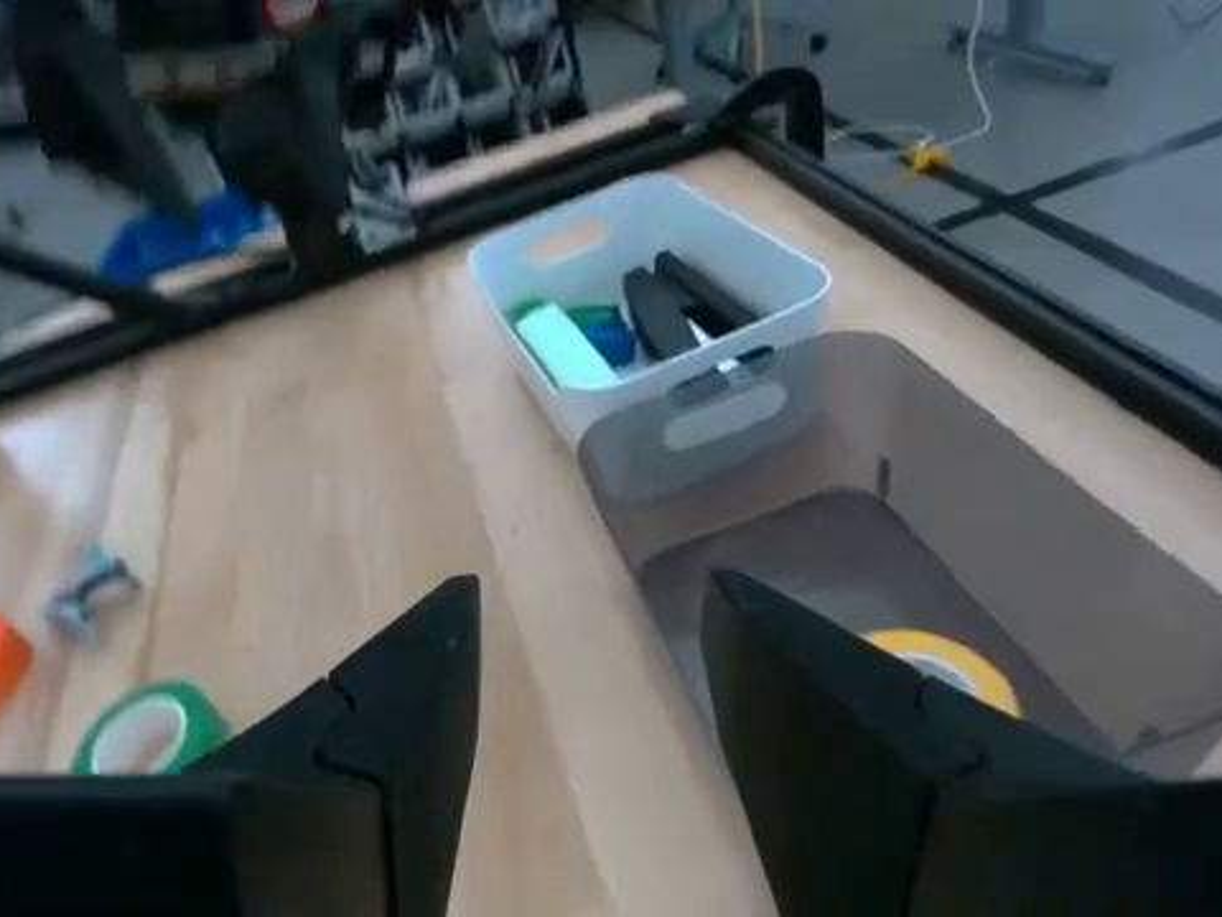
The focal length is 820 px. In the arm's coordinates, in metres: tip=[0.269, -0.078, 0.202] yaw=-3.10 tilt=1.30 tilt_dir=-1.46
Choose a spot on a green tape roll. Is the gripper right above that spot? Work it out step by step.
Green tape roll: pixel (159, 727)
Spot straight below the gripper: below the picture
Gap right in the picture ≈ -0.226 m
Gap up in the picture ≈ 0.149 m
Picture right, in the arm's axes = (cos(yaw), sin(yaw)) = (cos(-3.10), sin(-3.10)) = (-0.999, -0.042)
Picture up, in the arm's axes = (-sin(yaw), cos(yaw)) = (0.042, -0.999)
Move = gap right × picture right + gap up × picture up = -0.226 × (-0.999, -0.042) + 0.149 × (0.042, -0.999) = (0.232, -0.139) m
Goal = tip + move = (0.269, -0.078) + (0.232, -0.139) = (0.501, -0.217) m
Distance to move = √(0.232² + (-0.139)²) = 0.270 m
Lined up (within 0.02 m)? 0.270 ≥ 0.02, so no
